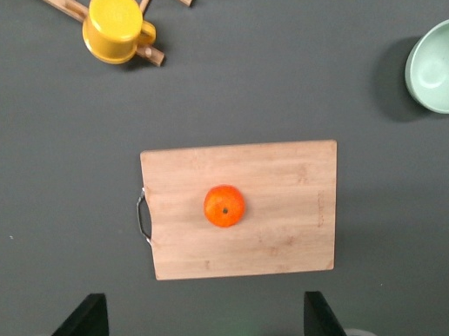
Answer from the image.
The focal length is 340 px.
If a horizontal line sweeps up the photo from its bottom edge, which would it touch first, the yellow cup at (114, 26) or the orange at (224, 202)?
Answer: the orange
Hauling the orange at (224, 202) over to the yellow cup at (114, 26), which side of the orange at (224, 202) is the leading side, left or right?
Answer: left
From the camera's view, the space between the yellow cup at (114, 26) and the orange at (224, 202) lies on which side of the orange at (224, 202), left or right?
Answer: left
